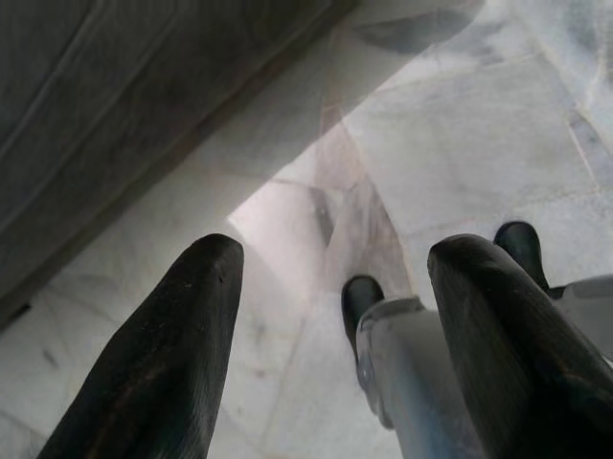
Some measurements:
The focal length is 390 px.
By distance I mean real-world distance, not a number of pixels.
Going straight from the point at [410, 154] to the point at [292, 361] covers 38.8 cm.
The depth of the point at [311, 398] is 63.3 cm.
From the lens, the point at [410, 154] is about 63.3 cm away.
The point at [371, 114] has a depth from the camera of 63.6 cm.
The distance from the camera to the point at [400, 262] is 63.6 cm.
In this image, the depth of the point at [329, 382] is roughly 63.2 cm.
